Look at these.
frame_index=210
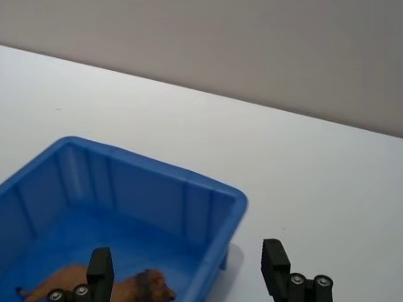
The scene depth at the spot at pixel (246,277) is 301 millimeters.
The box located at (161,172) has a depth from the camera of 288 millimeters.
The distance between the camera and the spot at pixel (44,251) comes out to 300 millimeters.
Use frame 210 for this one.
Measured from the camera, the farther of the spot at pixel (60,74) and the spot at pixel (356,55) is the spot at pixel (60,74).
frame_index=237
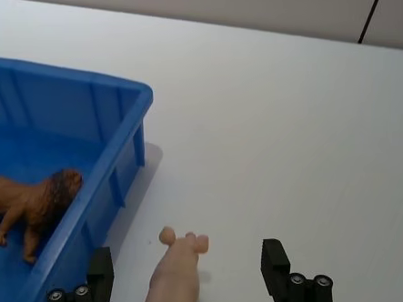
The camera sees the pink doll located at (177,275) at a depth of 197 millimeters.
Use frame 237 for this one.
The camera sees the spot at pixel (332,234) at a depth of 284 millimeters.
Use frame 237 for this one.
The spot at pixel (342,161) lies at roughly 340 millimeters from the camera.
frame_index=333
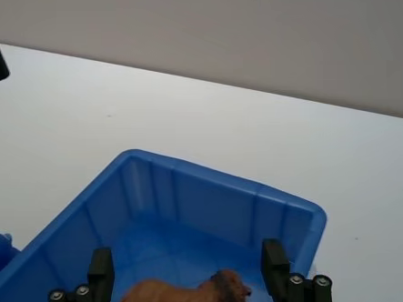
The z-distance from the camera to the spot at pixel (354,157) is 409 millimeters.
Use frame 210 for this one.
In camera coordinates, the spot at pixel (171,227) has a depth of 320 millimeters.
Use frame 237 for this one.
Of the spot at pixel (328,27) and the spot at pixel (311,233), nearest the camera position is the spot at pixel (311,233).
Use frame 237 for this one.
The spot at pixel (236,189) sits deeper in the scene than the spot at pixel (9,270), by 73 millimeters.
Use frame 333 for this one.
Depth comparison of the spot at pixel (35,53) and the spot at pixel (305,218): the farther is the spot at pixel (35,53).
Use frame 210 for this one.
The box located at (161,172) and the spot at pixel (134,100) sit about 248 millimeters from each other.
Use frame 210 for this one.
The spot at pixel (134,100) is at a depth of 510 millimeters.
